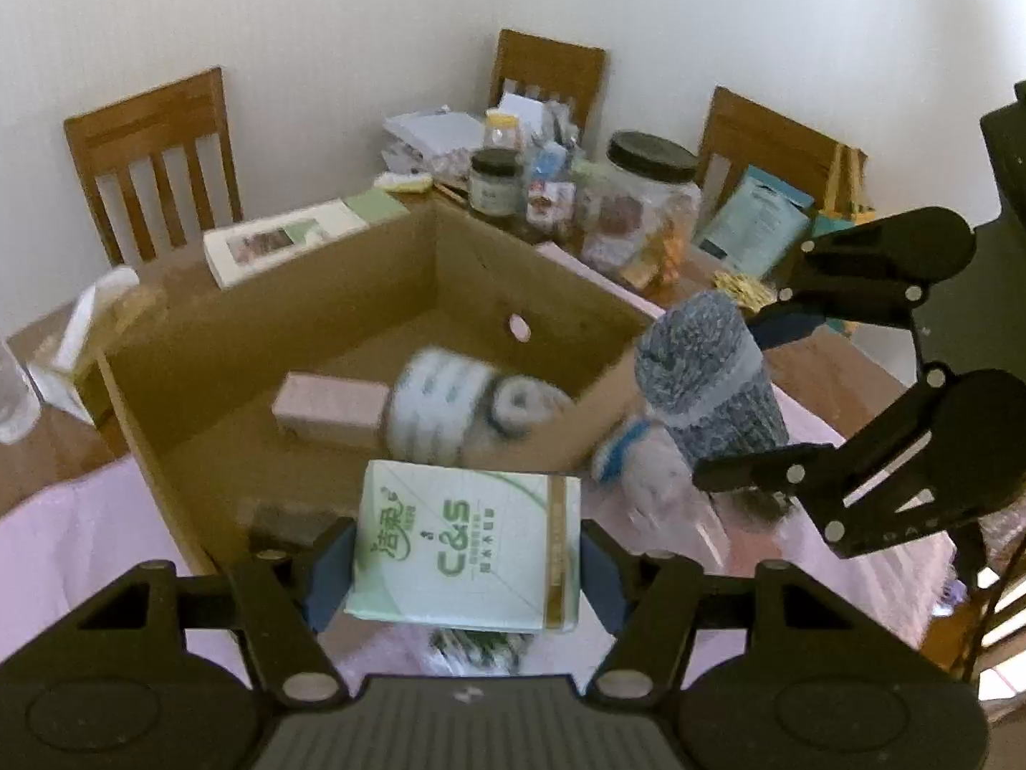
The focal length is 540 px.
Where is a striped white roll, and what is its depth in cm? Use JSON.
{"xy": [451, 408], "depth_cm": 29.5}
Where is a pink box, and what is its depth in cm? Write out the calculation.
Pixel: (331, 408)
Edges: (324, 442), (334, 376)
Apparent size = √((334 - 324)² + (442 - 376)²) = 67 px
Physical size ≈ 4.8 cm
Distance from the camera = focal length × physical size / apparent size = 540 × 4.8 / 67 = 38.7 cm
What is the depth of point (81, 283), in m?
1.019
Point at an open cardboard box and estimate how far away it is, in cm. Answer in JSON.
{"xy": [331, 307], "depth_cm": 40.0}
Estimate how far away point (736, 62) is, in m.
0.888
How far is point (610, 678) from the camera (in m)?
0.060
